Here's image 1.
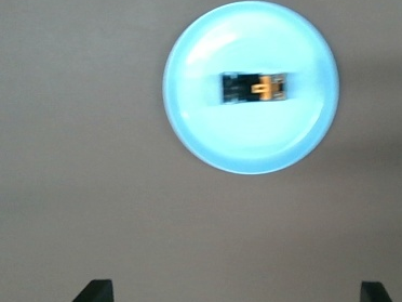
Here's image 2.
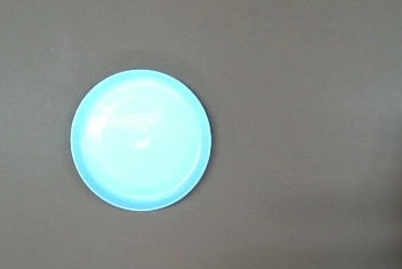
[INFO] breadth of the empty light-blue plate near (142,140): 18.8 cm
